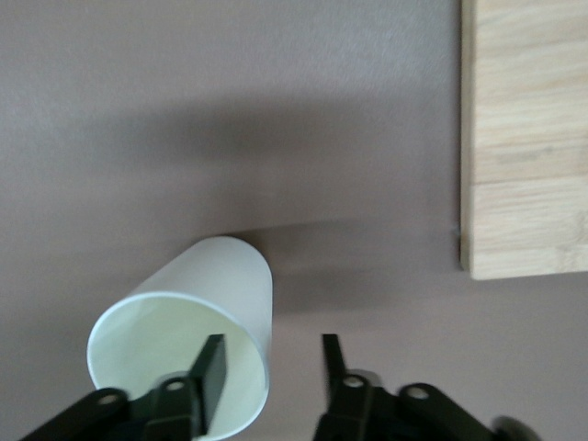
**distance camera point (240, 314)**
Roughly 5.5 inches from the viewpoint.

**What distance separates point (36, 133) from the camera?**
7.6 inches or so.

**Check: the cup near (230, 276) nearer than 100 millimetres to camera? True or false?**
false

